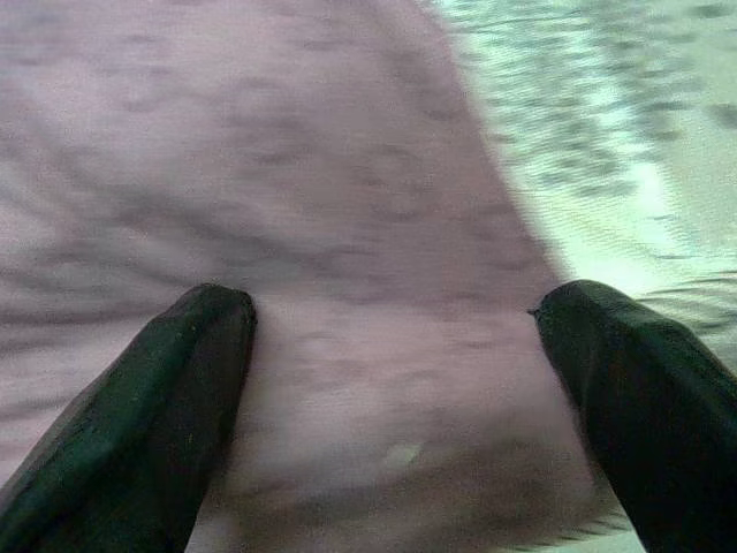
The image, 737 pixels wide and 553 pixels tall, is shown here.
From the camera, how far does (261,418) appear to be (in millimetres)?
89

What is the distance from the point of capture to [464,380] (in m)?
0.09

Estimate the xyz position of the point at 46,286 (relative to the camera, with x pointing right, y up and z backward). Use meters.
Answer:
(-0.064, -0.003, -0.091)

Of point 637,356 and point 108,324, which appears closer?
point 637,356

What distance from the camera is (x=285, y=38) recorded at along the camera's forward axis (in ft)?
0.31

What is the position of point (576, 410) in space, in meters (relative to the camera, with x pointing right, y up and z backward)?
(0.041, -0.027, -0.091)

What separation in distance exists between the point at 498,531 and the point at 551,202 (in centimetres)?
6.7

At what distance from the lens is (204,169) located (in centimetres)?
9.1

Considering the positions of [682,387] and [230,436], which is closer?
[682,387]

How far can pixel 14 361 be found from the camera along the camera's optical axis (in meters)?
0.09

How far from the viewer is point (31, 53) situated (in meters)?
0.10

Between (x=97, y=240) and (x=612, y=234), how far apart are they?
0.336 feet

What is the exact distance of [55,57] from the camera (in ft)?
0.31

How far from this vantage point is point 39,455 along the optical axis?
5.4cm

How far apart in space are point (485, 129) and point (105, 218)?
8.0 cm

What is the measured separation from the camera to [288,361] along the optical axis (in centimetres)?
9.5

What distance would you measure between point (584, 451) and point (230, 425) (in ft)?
0.22

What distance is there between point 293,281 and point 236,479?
3.9cm

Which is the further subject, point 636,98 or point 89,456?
point 636,98

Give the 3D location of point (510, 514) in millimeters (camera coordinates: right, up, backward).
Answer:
(27, -46, -89)

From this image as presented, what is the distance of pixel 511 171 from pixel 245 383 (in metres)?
0.07
